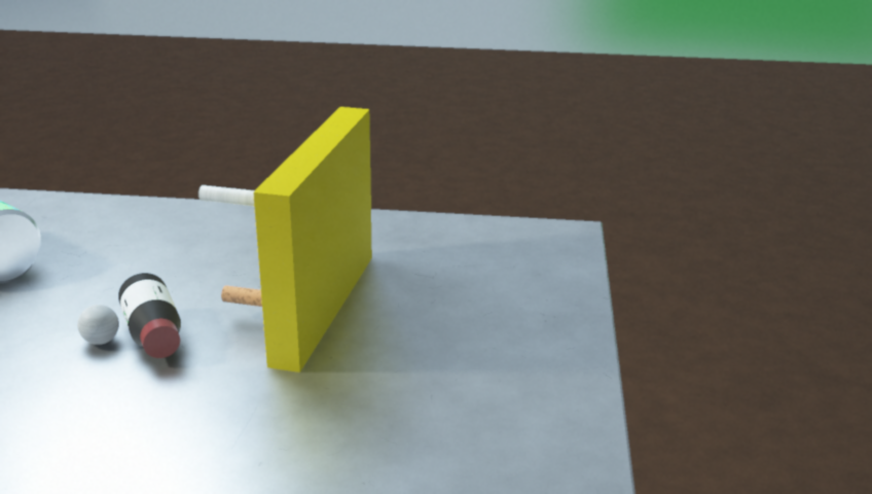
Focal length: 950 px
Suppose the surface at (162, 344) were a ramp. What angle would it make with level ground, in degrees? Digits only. 90
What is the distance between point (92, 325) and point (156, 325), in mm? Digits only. 64
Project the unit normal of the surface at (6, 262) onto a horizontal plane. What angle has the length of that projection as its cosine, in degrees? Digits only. 0
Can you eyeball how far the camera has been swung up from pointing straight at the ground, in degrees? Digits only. 64
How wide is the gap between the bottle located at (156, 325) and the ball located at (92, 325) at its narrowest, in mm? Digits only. 5
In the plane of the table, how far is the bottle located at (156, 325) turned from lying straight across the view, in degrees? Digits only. 65
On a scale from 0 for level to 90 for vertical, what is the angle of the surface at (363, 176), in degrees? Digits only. 90
